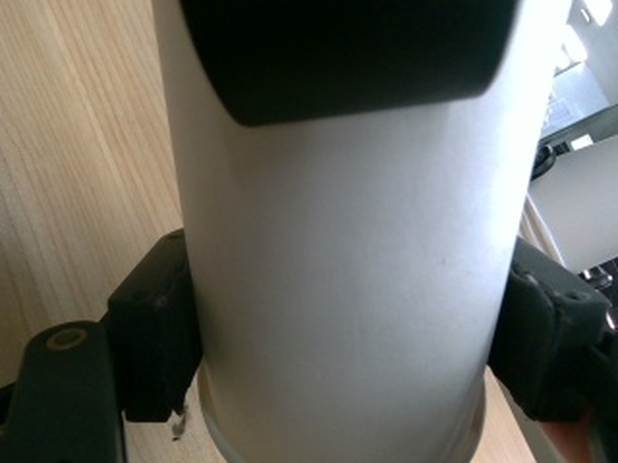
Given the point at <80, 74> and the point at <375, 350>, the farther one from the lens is the point at <80, 74>.
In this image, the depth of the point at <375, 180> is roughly 5.0 cm.
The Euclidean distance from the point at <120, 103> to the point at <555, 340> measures 15.6 cm.
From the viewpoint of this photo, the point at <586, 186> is 22.1 cm away.
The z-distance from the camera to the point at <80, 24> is 15.5 cm.
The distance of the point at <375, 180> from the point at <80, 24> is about 15.8 cm.
